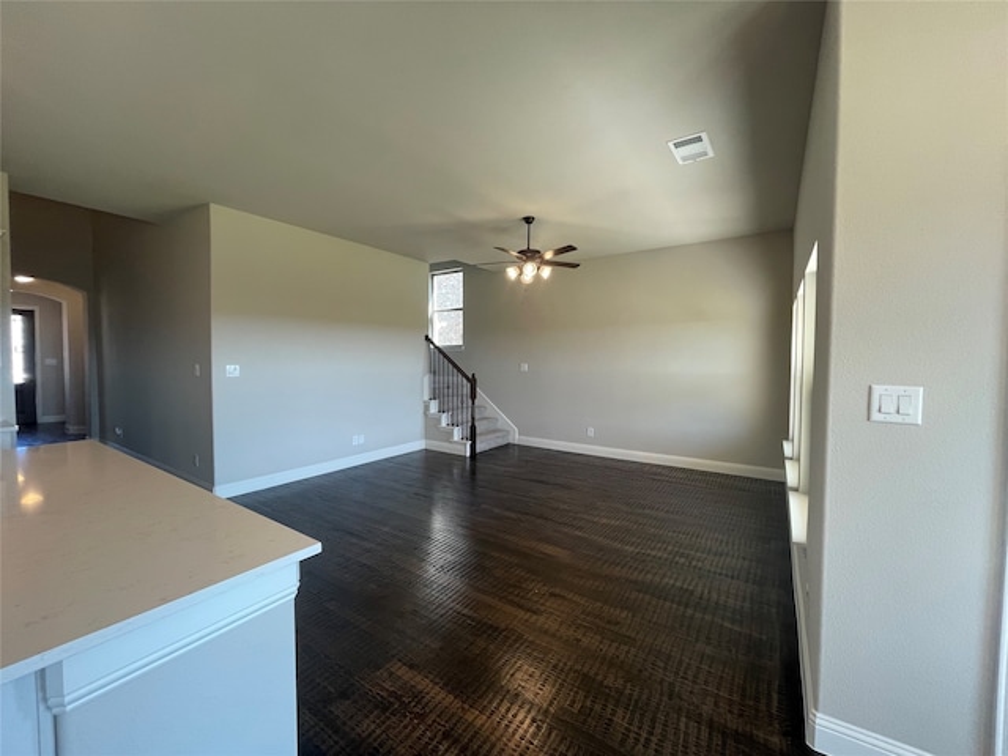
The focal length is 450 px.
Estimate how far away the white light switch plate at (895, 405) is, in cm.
146.2
